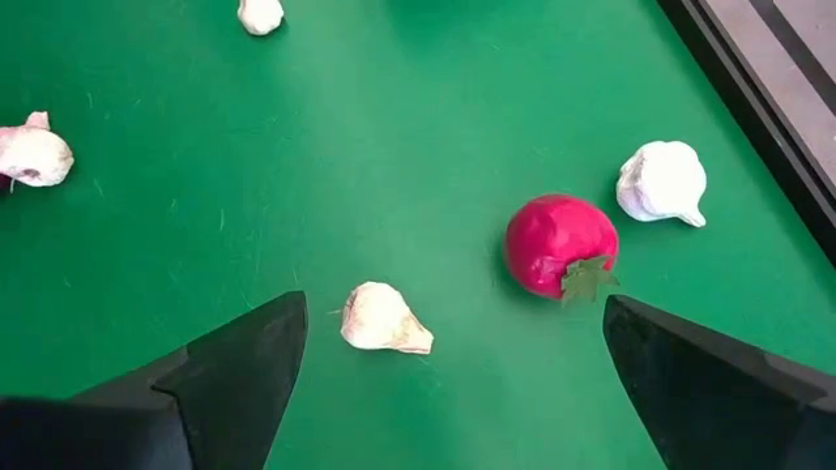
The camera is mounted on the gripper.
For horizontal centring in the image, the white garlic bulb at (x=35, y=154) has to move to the right.
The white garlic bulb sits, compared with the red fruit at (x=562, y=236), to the left in the photo.
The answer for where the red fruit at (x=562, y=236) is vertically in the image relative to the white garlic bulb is down.
